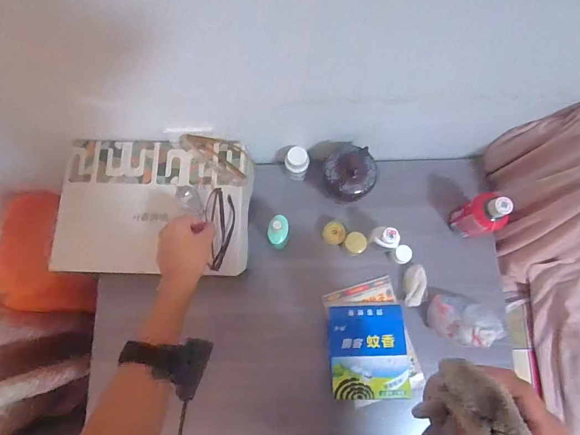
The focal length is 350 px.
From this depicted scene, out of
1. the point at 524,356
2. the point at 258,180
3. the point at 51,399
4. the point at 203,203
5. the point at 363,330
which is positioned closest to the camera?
the point at 203,203

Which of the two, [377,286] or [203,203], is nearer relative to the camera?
[203,203]

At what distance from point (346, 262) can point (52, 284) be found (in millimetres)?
751

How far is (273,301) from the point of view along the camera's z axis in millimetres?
693

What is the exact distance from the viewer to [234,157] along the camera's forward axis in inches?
24.29

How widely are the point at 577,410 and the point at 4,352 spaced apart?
1.289m

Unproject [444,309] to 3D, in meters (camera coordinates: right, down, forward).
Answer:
(0.279, 0.166, 0.628)

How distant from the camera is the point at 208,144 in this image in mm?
621

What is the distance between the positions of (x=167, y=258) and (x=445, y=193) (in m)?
0.593

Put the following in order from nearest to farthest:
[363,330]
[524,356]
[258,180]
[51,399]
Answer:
[363,330]
[258,180]
[524,356]
[51,399]

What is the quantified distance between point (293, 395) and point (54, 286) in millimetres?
675

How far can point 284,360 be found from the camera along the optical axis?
67.7cm

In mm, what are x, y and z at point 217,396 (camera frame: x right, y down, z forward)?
(-139, 343, 667)

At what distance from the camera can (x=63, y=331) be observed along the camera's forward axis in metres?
0.935

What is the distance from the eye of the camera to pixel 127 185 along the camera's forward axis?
61.4cm

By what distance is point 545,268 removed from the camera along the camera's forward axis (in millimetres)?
799

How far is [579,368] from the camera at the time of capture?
747 mm

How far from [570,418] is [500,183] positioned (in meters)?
0.541

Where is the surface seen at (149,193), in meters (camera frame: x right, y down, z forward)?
(-0.247, -0.042, 0.613)

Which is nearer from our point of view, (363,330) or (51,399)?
(363,330)

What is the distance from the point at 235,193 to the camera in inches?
23.57

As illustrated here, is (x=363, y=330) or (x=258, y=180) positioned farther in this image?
(x=258, y=180)

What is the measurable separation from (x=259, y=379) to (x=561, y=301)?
690 mm
